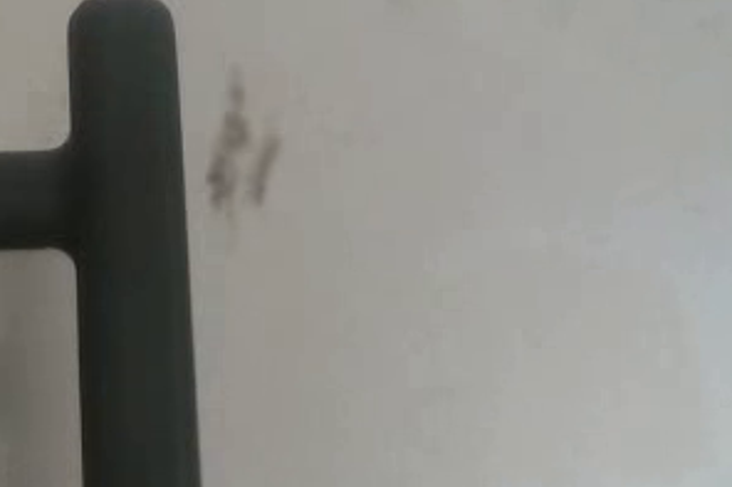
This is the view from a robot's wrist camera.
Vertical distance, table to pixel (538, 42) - 0.0 in
